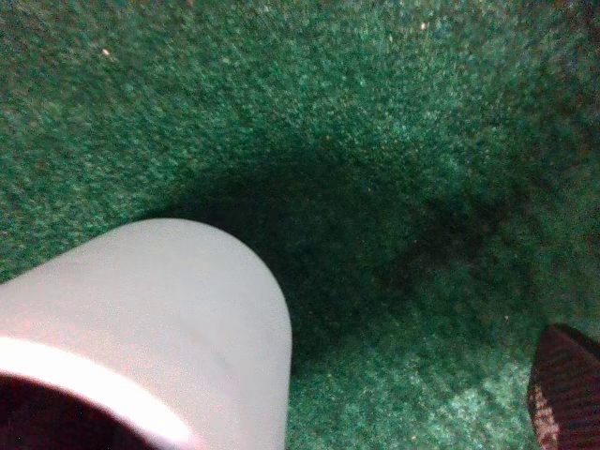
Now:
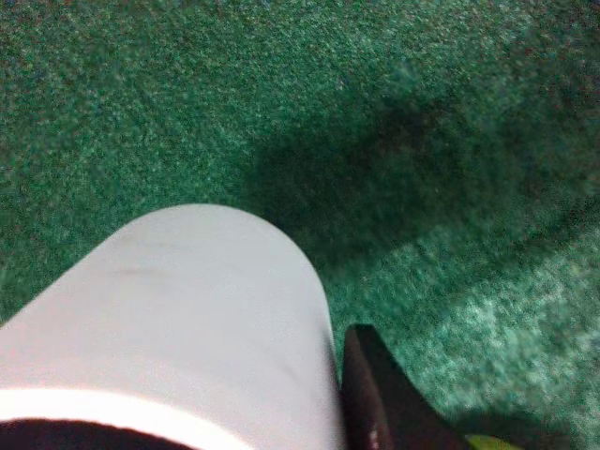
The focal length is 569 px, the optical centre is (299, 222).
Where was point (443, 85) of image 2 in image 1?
[506, 180]
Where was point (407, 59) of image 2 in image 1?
[455, 148]
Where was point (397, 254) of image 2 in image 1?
[454, 401]
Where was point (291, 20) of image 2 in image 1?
[299, 106]
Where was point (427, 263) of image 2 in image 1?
[497, 412]
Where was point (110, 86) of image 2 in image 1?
[68, 200]
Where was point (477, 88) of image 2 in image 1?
[552, 182]
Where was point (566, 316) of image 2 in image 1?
out of view
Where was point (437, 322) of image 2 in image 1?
out of view
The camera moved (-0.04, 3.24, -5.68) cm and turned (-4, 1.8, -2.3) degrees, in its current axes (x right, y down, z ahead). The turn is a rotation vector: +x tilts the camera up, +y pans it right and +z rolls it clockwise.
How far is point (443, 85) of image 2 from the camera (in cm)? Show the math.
In image 1: (506, 180)
Lens distortion: small
Without the rotation = (506, 180) rotated by (4, -1.8, 2.3) degrees = (490, 148)
Shift in y = 148 − 85 = 63 px
Pixels from centre = 148 − 222 = -74 px
Depth = (focal length × move down − pixels from centre × move ahead) ÷ shift = (569 × 3.24 − (-74) × (-5.68)) ÷ 63 = (1843.56 − 420.32) ÷ 63 = 1423.24 ÷ 63 = 22.6 cm
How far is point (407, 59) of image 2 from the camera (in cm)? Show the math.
In image 1: (455, 148)
Lens distortion: small
Without the rotation = (455, 148) rotated by (4, -1.8, 2.3) degrees = (441, 114)
Shift in y = 114 − 59 = 55 px
Pixels from centre = 114 − 222 = -108 px
Depth = (focal length × move down − pixels from centre × move ahead) ÷ shift = (569 × 3.24 − (-108) × (-5.68)) ÷ 55 = (1843.56 − 613.44) ÷ 55 = 1230.12 ÷ 55 = 22.4 cm
